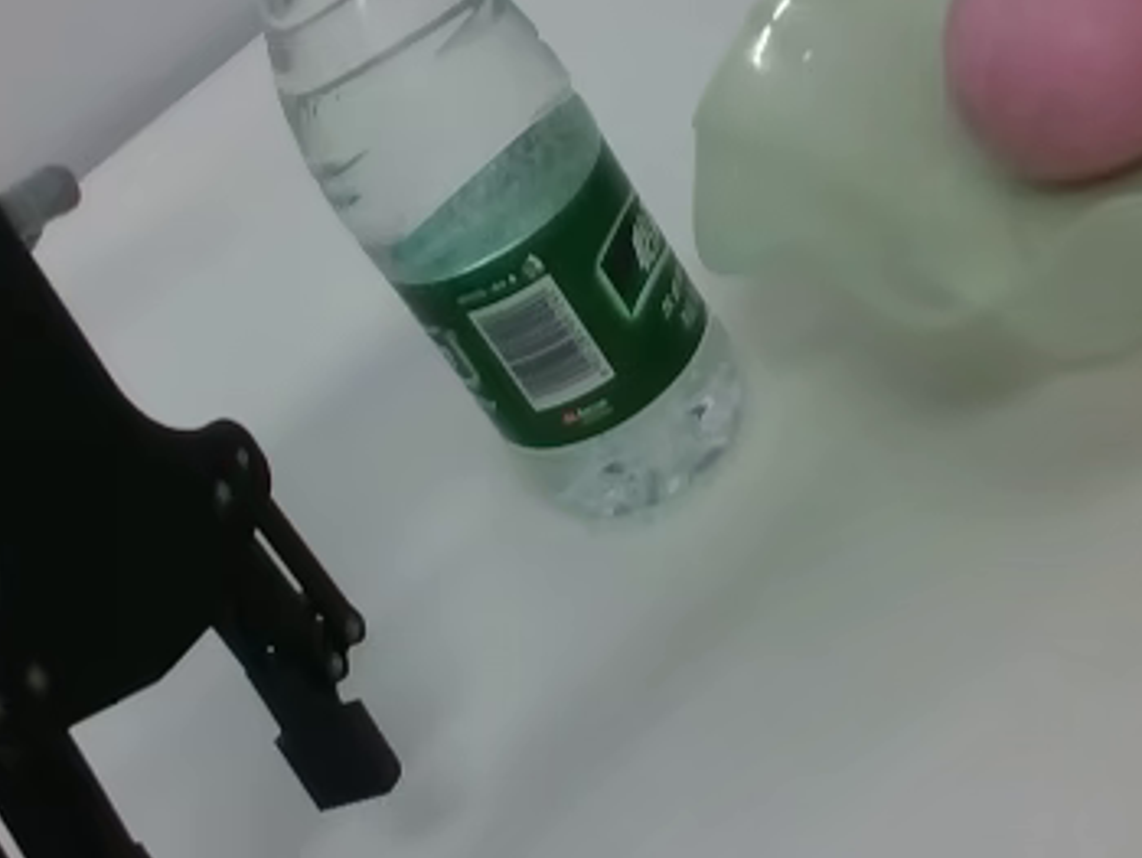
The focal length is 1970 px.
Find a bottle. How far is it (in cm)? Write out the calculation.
Position in the image: (445, 132)
Opposite edges: (350, 226), (570, 79)
Span in pixels = sqrt((570 - 350)^2 + (226 - 79)^2) = 265 px
True span ≈ 5.8 cm
Distance = focal length * true span / span in pixels = 1970 * 5.8 / 265 = 43.1 cm
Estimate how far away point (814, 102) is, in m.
0.504
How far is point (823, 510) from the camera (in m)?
0.442
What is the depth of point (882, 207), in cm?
49.1
